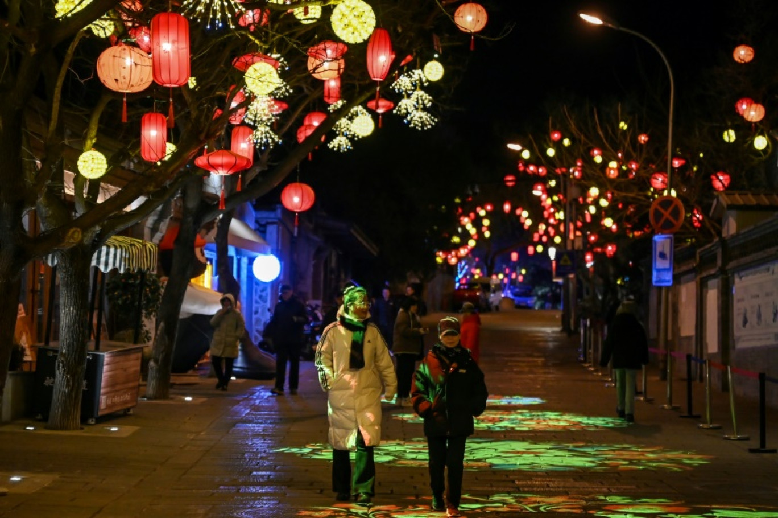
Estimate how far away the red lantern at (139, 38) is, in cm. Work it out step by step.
Endpoints: (146, 26), (146, 52)
Actual span ≈ 29.9 cm
Span in the image = 52 - 26 = 26 px
Focal length ≈ 1090 px
Depth = focal length · actual span / span in the image = 1090 · 29.9 / 26 = 1253.5 cm
